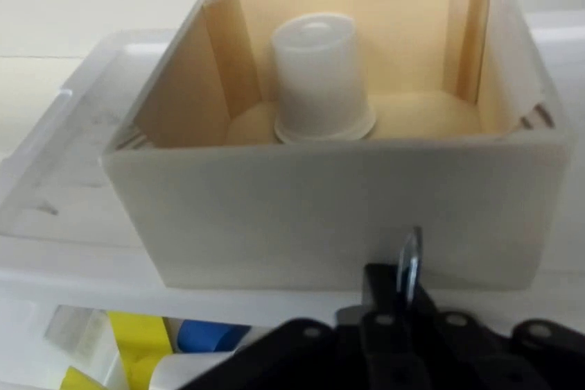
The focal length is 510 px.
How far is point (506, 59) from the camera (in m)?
0.190
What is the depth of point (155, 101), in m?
0.193
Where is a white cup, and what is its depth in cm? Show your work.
Location: (326, 112)
Opposite edges: (278, 79), (362, 75)
Size in pixels = √((362 - 278)² + (79 - 75)²) = 84 px
Real size ≈ 3.8 cm
Distance = focal length · real size / size in pixels = 510 · 3.8 / 84 = 23.1 cm
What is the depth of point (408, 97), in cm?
25.8
